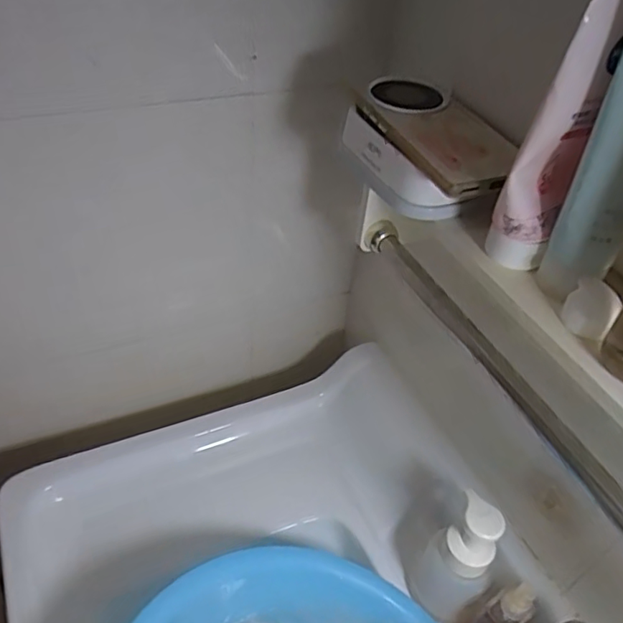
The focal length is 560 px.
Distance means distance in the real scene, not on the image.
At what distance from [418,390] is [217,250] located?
29.7cm

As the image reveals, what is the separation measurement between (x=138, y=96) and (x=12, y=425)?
456 millimetres

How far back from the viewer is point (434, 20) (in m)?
0.576

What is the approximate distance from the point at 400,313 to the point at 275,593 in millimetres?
437

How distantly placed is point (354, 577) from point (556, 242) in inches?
15.31

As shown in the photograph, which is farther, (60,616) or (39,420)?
(39,420)

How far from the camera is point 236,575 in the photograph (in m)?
0.534

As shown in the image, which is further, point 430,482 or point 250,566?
point 430,482

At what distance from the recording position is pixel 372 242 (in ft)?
1.730

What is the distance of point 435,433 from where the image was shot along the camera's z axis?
66.8 centimetres

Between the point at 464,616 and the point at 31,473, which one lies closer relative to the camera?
the point at 464,616

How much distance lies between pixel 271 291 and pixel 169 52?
0.323 meters

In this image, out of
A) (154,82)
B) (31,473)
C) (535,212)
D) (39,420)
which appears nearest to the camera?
(535,212)

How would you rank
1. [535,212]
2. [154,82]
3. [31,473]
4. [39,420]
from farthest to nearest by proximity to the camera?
[39,420] > [31,473] > [154,82] > [535,212]

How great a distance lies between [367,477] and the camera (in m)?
0.675

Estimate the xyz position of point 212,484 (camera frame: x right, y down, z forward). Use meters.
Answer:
(-0.119, 0.208, 0.674)

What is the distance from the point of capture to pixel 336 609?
21.86 inches

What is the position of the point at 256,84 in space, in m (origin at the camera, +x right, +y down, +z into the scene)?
(-0.053, -0.217, 0.542)

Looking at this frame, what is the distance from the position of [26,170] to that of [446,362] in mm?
495

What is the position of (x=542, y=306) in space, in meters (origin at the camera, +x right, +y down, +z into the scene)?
(0.146, -0.003, 0.359)

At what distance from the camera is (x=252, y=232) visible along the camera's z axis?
0.666 meters

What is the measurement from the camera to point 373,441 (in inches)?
27.38

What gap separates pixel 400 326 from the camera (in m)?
0.857
